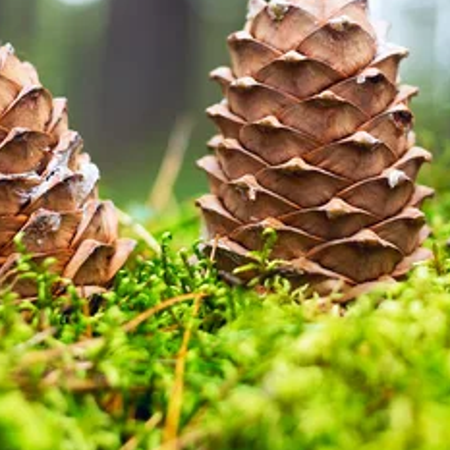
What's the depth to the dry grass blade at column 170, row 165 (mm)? 321
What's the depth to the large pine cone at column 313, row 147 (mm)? 222
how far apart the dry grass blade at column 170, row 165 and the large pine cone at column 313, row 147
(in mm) 108
